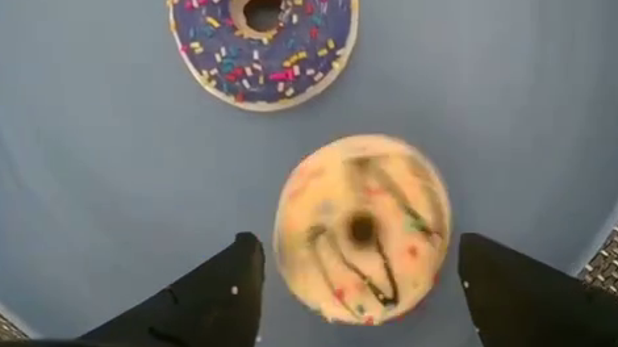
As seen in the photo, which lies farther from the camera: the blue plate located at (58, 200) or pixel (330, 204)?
The blue plate located at (58, 200)

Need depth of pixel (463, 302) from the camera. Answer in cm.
11.1 cm

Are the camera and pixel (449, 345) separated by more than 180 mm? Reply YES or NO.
NO

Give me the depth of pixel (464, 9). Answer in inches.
4.3 in

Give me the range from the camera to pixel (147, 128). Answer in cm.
12.6 cm

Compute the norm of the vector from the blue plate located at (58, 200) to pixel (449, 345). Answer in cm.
11.7 cm

